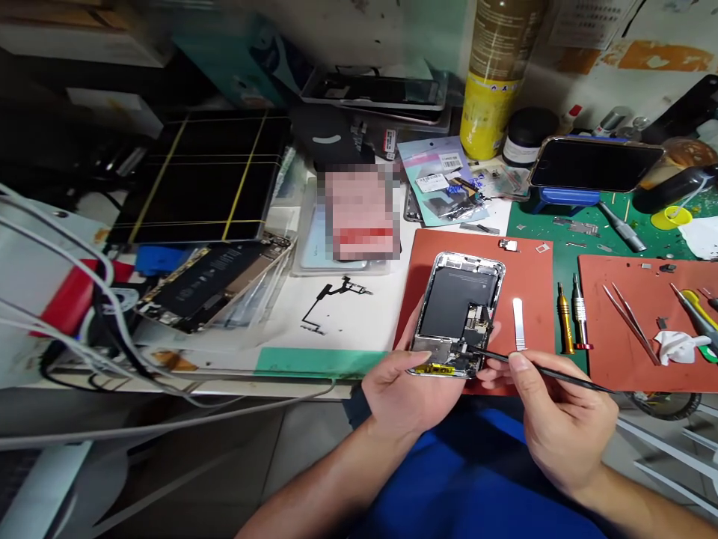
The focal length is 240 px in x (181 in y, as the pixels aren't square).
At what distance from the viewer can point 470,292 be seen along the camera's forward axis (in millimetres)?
219

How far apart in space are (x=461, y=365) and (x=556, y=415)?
0.311 feet

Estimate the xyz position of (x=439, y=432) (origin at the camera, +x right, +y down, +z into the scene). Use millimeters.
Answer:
(121, 344, 359)

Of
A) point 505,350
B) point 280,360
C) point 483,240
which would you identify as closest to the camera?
point 505,350

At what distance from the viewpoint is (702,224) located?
192mm

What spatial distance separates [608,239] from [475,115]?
0.933 ft

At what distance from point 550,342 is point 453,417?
27.7 cm

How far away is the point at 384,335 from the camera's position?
0.956ft

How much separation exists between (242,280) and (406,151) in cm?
29.9

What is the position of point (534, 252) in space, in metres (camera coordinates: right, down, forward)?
(0.223, -0.031, 0.258)

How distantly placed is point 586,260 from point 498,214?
150 mm

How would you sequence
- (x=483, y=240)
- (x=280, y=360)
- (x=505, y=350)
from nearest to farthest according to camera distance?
(x=505, y=350) → (x=483, y=240) → (x=280, y=360)

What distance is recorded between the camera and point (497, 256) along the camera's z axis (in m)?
0.27

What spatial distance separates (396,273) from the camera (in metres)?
0.31

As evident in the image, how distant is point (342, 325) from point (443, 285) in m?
0.14

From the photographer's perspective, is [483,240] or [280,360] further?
[280,360]

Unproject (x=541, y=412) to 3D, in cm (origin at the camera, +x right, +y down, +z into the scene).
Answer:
(12.6, 13.9, 13.8)

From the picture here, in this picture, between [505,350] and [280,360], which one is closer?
[505,350]

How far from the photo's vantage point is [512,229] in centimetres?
28.2

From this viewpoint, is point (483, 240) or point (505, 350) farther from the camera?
point (483, 240)

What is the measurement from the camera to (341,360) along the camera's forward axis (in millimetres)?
300

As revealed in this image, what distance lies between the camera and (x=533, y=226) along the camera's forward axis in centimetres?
27.5

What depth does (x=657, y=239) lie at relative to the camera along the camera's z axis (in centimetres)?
21.4
